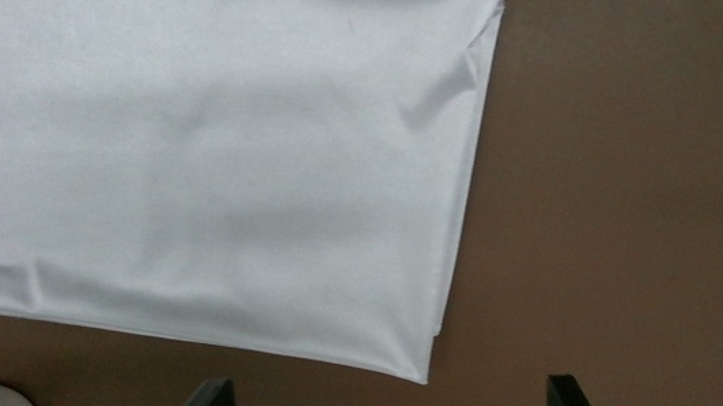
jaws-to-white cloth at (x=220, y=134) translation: Left by 0.155m, up by 0.074m and forward by 0.275m
